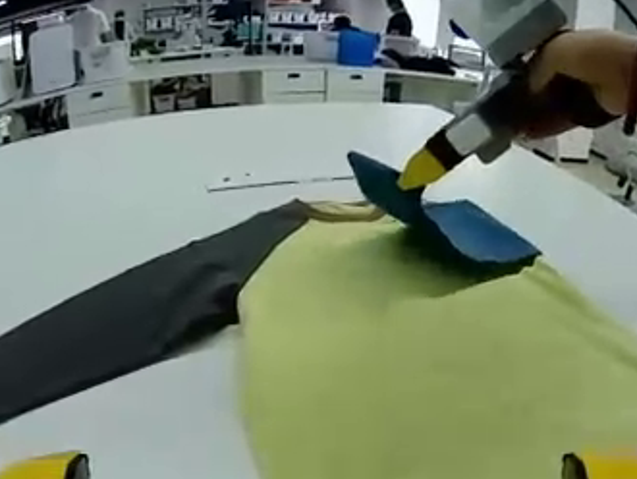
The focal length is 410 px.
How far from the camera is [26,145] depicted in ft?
2.754

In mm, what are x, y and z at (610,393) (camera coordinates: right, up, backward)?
(236, -115, -247)

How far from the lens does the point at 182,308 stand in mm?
317

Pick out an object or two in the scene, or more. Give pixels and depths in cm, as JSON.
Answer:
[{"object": "shirt", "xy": [439, 393], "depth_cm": 25.4}]

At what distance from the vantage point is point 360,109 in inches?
43.05

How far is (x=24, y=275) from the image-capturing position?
353mm

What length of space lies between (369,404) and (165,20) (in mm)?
7063

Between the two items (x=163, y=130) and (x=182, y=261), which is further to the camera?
(x=163, y=130)

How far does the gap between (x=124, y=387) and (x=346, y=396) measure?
15.3cm

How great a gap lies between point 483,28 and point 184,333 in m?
0.304

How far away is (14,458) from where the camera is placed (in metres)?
0.178

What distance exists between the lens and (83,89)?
1888mm

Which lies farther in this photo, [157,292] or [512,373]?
[157,292]

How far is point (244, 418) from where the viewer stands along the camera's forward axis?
232 mm

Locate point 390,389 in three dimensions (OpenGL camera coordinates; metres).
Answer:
(0.049, -0.099, -0.256)

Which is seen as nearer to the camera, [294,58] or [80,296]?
[80,296]

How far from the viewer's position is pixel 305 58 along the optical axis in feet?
9.419

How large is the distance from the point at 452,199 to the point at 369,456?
426 millimetres
